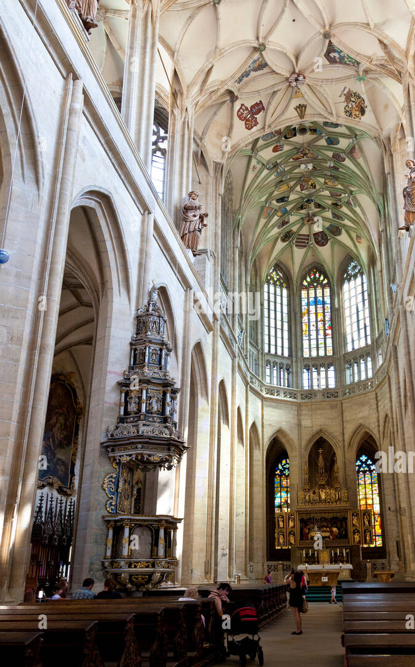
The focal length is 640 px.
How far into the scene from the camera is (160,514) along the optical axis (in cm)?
1216

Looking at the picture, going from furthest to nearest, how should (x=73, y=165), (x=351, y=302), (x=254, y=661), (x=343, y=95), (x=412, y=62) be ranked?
(x=351, y=302), (x=343, y=95), (x=412, y=62), (x=73, y=165), (x=254, y=661)

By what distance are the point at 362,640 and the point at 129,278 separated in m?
10.2

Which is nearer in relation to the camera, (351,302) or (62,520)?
(62,520)

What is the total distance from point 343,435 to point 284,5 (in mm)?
19651

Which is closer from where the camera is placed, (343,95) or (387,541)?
(343,95)

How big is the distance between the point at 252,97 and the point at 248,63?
5.40 feet

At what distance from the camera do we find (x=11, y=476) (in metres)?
7.72

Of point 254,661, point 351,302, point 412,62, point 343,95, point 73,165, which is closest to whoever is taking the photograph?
point 254,661

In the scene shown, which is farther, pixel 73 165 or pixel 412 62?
pixel 412 62

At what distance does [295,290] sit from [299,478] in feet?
33.6

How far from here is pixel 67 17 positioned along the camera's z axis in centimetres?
1013

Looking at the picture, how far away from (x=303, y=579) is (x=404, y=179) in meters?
13.1

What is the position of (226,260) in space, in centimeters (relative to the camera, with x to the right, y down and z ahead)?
(78, -294, 2566)

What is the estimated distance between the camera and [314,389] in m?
32.8

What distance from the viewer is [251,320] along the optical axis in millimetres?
32319

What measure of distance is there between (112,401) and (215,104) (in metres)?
13.9

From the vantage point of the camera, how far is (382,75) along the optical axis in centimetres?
2062

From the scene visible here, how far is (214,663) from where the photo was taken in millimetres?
7456

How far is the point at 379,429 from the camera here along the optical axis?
2920 cm

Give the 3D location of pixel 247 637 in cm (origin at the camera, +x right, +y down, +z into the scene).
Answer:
(46, 349, 730)

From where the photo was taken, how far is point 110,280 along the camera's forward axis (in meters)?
12.8

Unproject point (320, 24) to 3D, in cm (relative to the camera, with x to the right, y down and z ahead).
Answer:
(354, -966, 1982)
